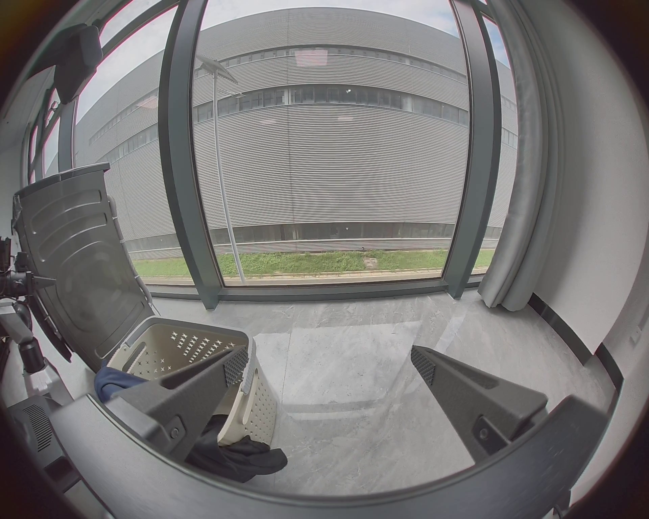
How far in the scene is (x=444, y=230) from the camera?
90.6 centimetres

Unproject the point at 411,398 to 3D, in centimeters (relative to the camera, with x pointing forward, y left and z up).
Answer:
(47.4, -30.1, -48.5)

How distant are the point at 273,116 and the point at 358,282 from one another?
96.4 centimetres

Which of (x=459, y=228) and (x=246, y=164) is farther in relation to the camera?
(x=459, y=228)

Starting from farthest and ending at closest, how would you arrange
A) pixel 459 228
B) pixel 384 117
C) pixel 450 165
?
pixel 459 228 > pixel 450 165 > pixel 384 117

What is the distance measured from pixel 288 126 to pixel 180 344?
35.87 inches

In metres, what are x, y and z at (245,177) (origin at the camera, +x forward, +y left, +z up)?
(0.738, 0.369, 0.384)

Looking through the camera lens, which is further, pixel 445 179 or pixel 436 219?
pixel 436 219

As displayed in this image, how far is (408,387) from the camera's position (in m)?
0.514

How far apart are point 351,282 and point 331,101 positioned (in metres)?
0.937

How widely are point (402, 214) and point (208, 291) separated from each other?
1.111 metres

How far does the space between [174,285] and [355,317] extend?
3.977 feet

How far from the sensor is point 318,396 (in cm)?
51.3

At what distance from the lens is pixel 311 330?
789 millimetres

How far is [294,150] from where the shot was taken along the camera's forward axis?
69.9 cm

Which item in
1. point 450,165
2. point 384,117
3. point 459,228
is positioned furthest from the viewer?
point 459,228

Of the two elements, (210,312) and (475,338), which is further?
(210,312)

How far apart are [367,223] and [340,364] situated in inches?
25.98

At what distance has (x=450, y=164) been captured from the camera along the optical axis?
73.2 centimetres

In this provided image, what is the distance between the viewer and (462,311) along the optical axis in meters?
0.826

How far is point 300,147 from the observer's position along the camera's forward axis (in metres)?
0.693

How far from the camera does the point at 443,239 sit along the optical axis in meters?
0.931

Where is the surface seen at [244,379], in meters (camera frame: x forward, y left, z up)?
(0.258, 0.141, -0.214)
